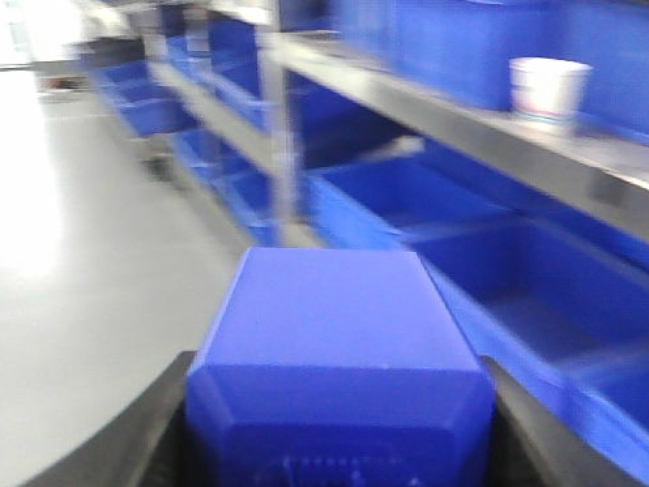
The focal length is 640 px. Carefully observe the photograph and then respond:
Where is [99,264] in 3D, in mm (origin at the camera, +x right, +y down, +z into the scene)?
(-827, 77, 2421)

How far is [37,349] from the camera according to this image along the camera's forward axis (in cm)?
194.6

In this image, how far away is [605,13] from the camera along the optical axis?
2.708 ft

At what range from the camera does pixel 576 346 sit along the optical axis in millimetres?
1234

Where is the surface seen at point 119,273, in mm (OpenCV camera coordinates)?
(-733, 108, 2348)

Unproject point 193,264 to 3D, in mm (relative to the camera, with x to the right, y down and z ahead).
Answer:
(-481, 78, 2411)

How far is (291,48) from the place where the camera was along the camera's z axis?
1.403 metres

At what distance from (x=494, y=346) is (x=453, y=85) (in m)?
0.403

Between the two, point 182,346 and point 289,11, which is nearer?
point 289,11

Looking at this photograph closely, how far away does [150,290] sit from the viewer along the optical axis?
224.0 centimetres

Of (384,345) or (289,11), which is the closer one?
(384,345)

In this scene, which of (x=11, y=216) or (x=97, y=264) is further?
(x=11, y=216)

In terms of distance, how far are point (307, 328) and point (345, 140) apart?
1.769m

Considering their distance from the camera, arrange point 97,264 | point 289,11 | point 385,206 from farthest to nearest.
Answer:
point 97,264 > point 385,206 > point 289,11

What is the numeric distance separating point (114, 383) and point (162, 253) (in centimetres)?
77.3

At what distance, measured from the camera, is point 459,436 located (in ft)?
0.306

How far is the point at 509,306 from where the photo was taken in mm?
1370

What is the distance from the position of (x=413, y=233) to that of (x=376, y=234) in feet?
0.332

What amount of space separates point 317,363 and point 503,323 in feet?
4.166

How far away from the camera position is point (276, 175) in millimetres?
1818

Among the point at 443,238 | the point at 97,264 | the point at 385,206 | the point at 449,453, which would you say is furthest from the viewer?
the point at 97,264

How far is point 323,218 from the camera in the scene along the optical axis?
1.695 meters

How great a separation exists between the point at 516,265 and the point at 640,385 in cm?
51.7
